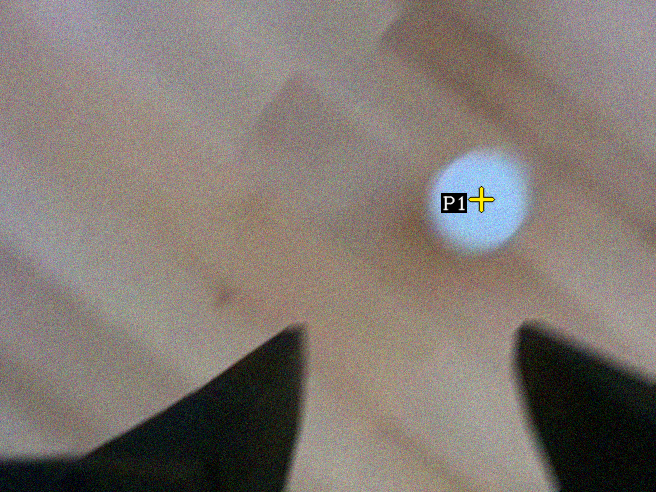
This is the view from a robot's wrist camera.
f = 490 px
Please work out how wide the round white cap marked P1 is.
2.9 centimeters

